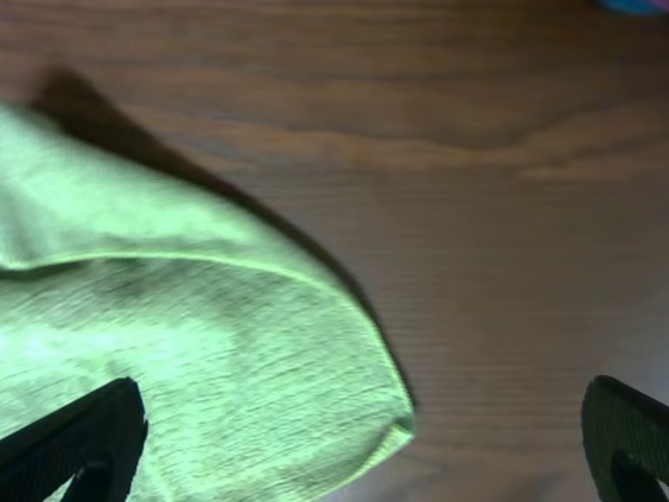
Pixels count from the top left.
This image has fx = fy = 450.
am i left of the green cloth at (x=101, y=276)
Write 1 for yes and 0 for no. 0
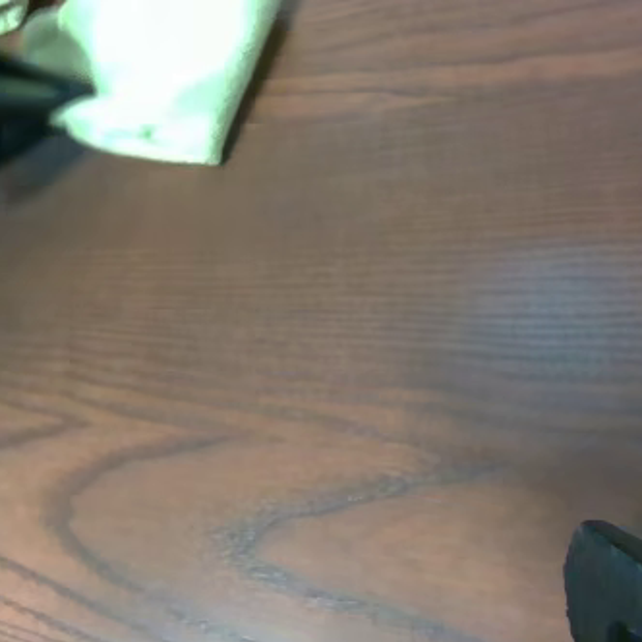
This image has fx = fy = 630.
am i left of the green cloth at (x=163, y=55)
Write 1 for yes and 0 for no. 0
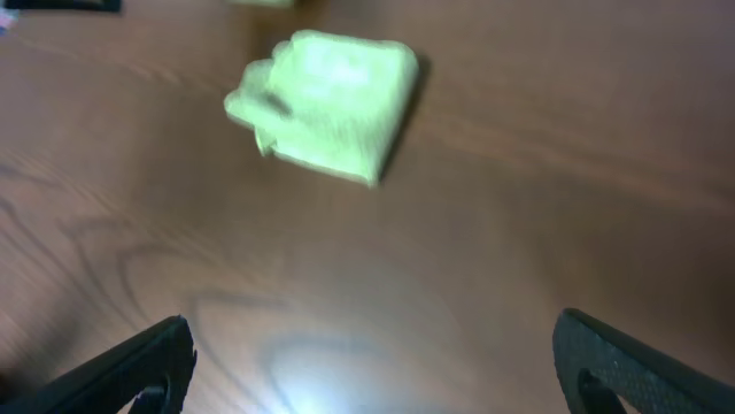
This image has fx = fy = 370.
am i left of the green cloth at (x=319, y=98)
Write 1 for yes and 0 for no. 0
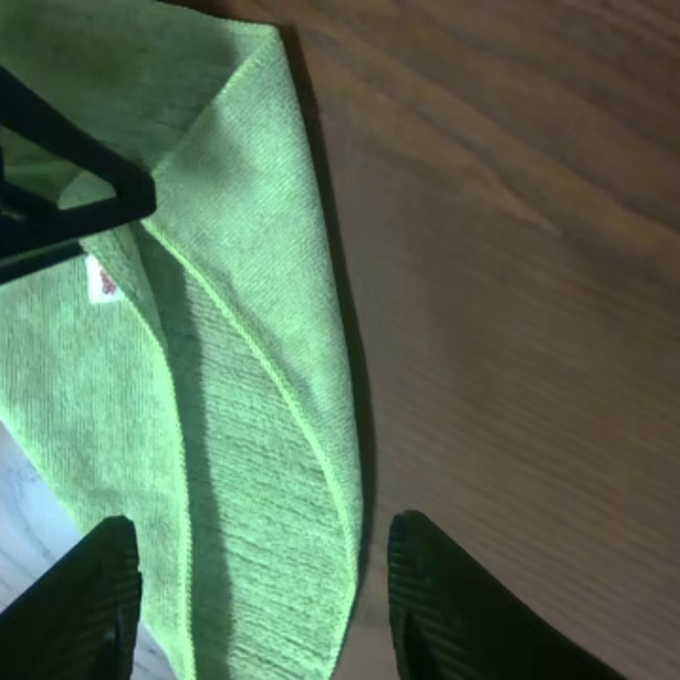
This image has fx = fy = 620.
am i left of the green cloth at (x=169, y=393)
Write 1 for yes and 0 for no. 0
